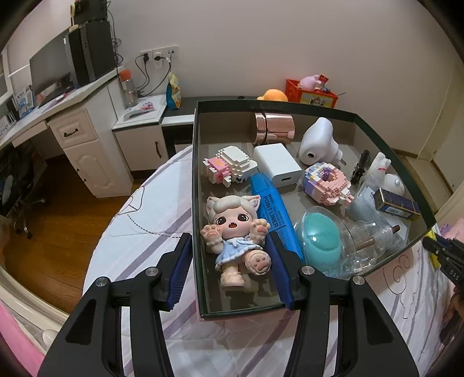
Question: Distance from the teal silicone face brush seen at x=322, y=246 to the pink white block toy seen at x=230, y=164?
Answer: ~11.5 centimeters

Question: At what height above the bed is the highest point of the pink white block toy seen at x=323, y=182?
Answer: It reaches 3.4 centimeters.

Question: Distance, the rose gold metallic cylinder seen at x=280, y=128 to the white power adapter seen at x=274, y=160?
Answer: Best guess: 5.4 centimeters.

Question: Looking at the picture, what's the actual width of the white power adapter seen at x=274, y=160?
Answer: The white power adapter seen at x=274, y=160: about 5.6 centimeters.

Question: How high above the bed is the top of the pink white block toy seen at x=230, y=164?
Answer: Its top is 3.3 centimeters up.

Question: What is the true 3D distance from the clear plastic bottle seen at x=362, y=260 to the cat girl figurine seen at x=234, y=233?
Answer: Around 11.9 centimeters, point to point.

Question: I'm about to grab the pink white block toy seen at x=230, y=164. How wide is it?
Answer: 4.7 centimeters or so.

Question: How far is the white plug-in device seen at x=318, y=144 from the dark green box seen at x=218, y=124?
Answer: About 13.1 centimeters, straight-line.

